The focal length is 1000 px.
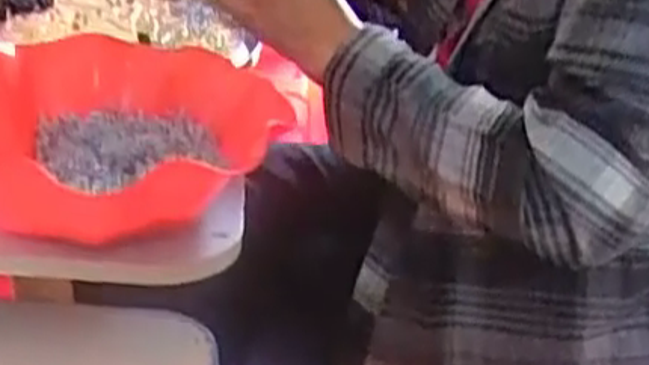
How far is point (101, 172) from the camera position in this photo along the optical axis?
0.564 meters

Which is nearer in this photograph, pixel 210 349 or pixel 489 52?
pixel 210 349

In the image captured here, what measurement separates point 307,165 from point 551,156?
295 millimetres

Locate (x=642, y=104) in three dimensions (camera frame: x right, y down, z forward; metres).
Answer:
(0.196, -0.048, 0.623)

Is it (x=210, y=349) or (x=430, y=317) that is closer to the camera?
(x=210, y=349)

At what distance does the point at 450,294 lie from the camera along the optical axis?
78.7cm

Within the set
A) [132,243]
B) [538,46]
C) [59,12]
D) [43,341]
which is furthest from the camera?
[59,12]

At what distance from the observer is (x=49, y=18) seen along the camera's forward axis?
34.04 inches

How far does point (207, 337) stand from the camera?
0.612 meters

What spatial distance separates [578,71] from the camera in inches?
25.18

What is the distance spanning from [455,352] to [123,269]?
0.337 metres

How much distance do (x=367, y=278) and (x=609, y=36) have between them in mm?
295

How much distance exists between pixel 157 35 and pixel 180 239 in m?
0.389

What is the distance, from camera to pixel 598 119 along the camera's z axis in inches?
25.13

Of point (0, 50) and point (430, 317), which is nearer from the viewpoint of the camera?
point (0, 50)

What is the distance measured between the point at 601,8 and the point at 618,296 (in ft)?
0.740

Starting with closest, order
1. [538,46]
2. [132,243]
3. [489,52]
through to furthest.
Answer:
[132,243] → [538,46] → [489,52]

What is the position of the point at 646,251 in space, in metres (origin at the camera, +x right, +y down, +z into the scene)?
(0.231, 0.049, 0.724)

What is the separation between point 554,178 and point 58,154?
316 mm

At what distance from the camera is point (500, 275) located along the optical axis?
76.0cm

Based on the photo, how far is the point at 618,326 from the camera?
0.756 meters

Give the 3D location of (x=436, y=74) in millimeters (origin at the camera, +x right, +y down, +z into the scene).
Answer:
(82, -78, 732)

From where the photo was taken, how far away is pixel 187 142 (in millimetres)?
626
